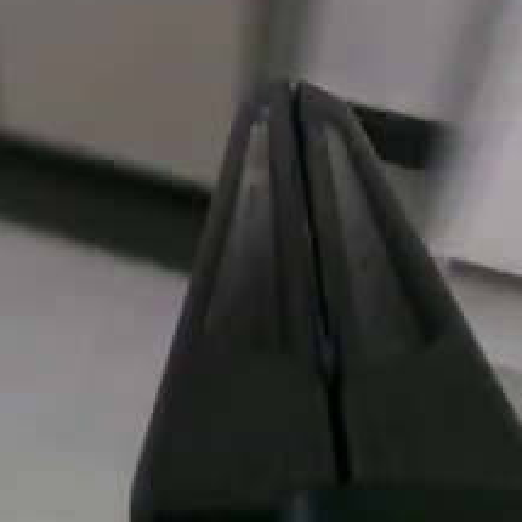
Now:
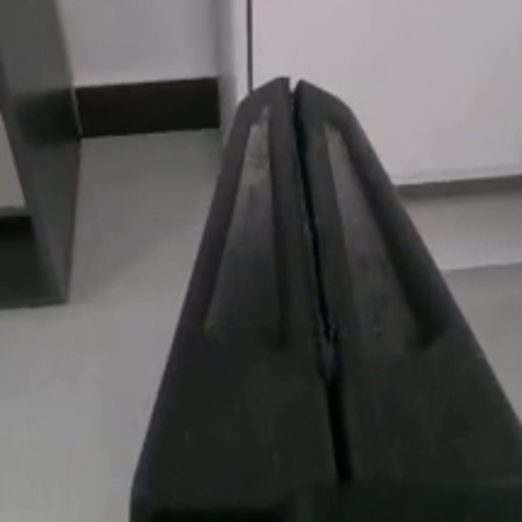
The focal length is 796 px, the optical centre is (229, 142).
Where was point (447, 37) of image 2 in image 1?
out of view
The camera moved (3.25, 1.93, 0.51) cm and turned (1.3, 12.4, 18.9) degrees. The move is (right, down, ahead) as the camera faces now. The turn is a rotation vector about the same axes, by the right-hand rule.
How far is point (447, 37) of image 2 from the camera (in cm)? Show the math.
Match in image 1: out of view, so can't triangulate
Estimated depth: about 47.6 cm
